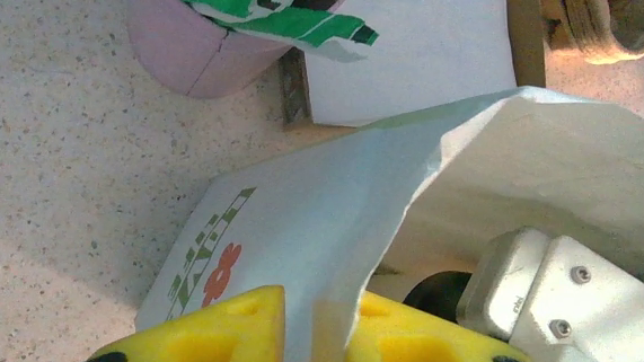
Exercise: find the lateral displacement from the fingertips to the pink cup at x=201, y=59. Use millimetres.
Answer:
Left 53 mm.
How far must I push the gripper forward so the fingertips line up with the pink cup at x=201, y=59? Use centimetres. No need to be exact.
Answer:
14 cm.
